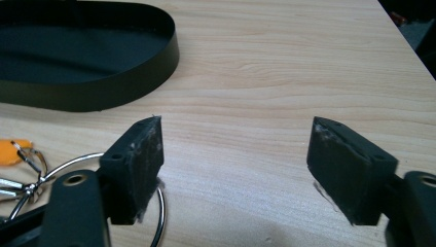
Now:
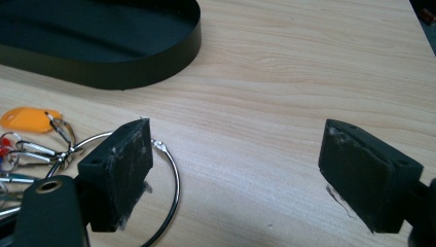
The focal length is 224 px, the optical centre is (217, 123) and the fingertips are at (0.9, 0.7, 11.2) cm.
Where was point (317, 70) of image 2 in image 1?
[299, 71]
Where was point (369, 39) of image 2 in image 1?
[346, 38]
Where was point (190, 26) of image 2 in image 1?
[166, 39]
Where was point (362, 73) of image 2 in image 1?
[344, 70]
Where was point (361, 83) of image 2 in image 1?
[344, 80]
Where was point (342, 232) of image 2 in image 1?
[348, 236]
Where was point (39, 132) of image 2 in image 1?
[6, 164]
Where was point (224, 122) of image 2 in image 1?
[209, 133]
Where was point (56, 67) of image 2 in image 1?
[25, 93]
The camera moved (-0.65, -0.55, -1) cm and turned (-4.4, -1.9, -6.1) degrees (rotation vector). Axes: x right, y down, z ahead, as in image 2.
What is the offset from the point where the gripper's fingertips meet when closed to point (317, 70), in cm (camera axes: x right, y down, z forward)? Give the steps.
Same point in image 1: (299, 71)
Lens distortion: small
Corrected for the turn = (299, 71) rotated by (4.4, 1.9, 6.1) degrees = (315, 62)
Parallax in y = 62 - 70 = -8 px, too small to triangulate
Estimated depth ≈ 22.1 cm
Right of the camera = (x - centre x) * depth / focal length = (317 - 217) * 22.1 / 224 = 9.9 cm
Down from the camera = (y - centre y) * depth / focal length = (70 - 123) * 22.1 / 224 = -5.2 cm
From the fingertips = (right, down, depth) - fingertips = (9.9, -5.2, 22.1) - (0.9, 0.7, 11.2) = (9.0, -5.9, 10.9) cm
Between the fingers? no
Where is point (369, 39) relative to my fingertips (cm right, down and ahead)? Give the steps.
Same point in image 1: (346, 38)
Lens distortion: small
Corrected for the turn = (346, 38) rotated by (4.4, 1.9, 6.1) degrees = (370, 31)
Parallax in y = 31 - 39 = -8 px, too small to triangulate
Estimated depth ≈ 25.8 cm
Right of the camera ≈ 17.7 cm
Down from the camera ≈ -9.7 cm
From the fingertips = (right, down, depth) - fingertips = (17.7, -9.7, 25.8) - (0.9, 0.7, 11.2) = (16.8, -10.4, 14.6) cm
Between the fingers? no
